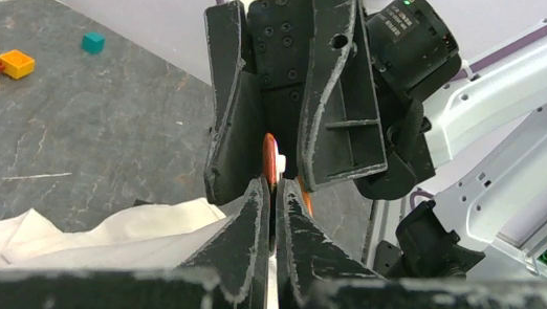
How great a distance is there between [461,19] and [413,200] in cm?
31.5

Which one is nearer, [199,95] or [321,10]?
[321,10]

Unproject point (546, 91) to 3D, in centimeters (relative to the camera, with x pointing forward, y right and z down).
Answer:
(35.7, 22.0, -5.1)

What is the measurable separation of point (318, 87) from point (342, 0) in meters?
0.055

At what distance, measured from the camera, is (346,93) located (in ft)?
0.724

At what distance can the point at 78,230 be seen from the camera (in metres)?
0.477

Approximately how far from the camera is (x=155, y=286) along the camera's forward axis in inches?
1.32

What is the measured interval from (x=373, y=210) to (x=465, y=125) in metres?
0.397

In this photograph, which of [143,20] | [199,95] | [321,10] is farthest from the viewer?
[143,20]

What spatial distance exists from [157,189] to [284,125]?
1.200 ft

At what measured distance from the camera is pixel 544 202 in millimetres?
787

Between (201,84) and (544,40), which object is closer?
(544,40)

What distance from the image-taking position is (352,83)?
0.726 feet

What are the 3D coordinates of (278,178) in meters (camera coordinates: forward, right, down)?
(0.147, 0.002, 0.008)

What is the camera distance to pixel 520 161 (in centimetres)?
43.6

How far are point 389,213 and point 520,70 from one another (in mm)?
421

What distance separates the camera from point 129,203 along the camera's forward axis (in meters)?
0.534

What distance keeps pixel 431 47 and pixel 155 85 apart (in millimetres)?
547

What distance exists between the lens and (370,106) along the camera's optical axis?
219mm

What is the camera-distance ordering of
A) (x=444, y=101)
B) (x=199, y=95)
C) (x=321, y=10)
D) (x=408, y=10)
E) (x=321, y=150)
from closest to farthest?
1. (x=321, y=150)
2. (x=321, y=10)
3. (x=408, y=10)
4. (x=444, y=101)
5. (x=199, y=95)

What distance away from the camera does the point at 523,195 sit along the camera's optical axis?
0.445 meters

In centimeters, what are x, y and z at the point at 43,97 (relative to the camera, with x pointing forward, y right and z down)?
(61.0, -31.0, -7.7)

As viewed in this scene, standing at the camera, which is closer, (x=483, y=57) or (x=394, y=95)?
(x=394, y=95)
